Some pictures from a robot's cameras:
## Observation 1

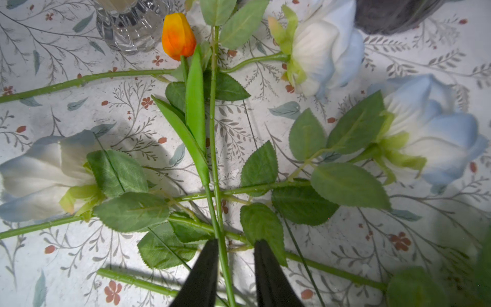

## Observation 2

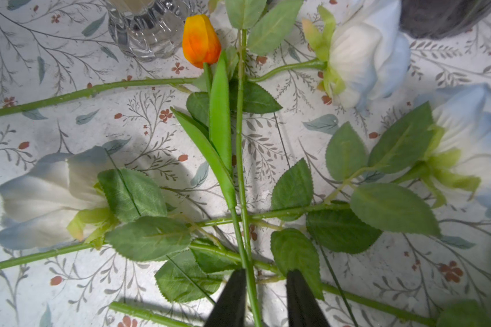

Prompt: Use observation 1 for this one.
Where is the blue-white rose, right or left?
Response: right

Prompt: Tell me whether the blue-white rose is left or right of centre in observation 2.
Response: right

